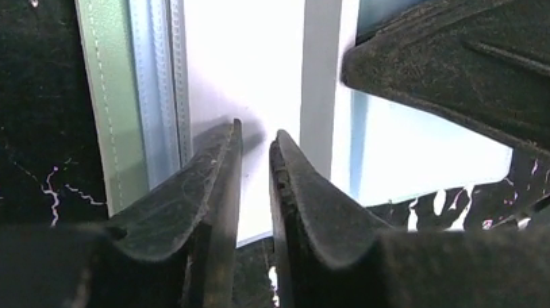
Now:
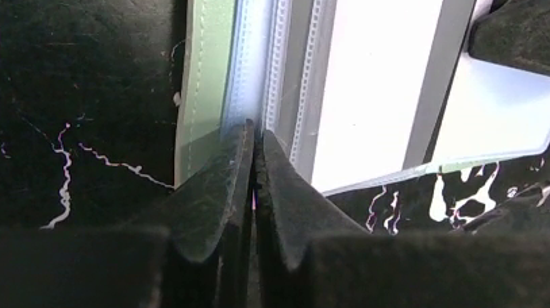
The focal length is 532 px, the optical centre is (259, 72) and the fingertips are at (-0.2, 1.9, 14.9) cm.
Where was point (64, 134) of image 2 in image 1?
[52, 176]
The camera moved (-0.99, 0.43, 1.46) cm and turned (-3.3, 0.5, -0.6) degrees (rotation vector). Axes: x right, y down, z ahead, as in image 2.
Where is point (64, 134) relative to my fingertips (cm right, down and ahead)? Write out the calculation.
In image 1: (52, 176)
Lens distortion: small
With the camera's turn undone = (52, 176) rotated by (3.3, -0.5, 0.6) degrees = (48, 143)
Disparity in x = 48 − 64 = -16 px
Pixels from centre = 48 − 259 = -211 px
Depth = (focal length × move right − pixels from centre × move ahead) ÷ disparity = (532 × (-0.99) − (-211) × 1.46) ÷ (-16) = (-526.68 − (-308.06)) ÷ (-16) = -218.62 ÷ (-16) = 13.7 cm
Right of the camera = (x − centre x) × depth ÷ focal length = (64 − 259) × 13.7 ÷ 532 = -5.0 cm
Down from the camera = (y − centre y) × depth ÷ focal length = (134 − 72) × 13.7 ÷ 532 = 1.6 cm
Offset = (right, down, depth) − fingertips = (-5.0, 1.6, 13.7) − (-0.2, 1.9, 14.9) = (-4.8, -0.3, -1.2) cm
Between the fingers? maybe
